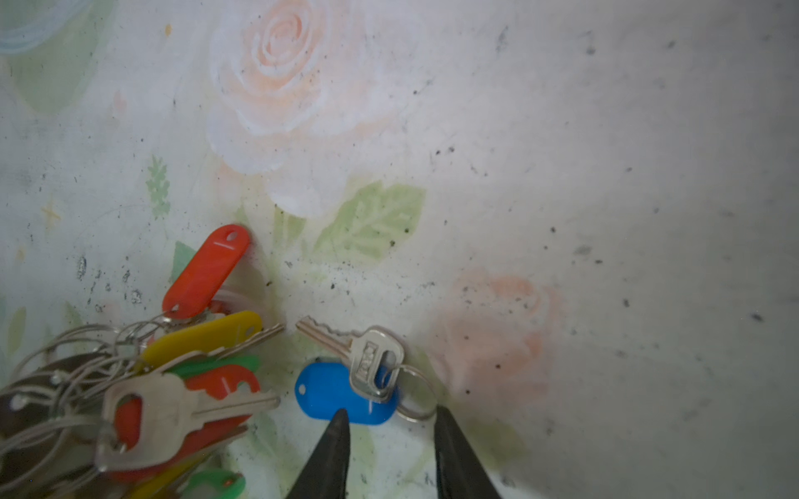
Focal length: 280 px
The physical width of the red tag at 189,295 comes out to 2 centimetres.
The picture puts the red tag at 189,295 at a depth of 13 centimetres.
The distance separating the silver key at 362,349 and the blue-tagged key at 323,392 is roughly 3 centimetres.
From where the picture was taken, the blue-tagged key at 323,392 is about 12 centimetres away.
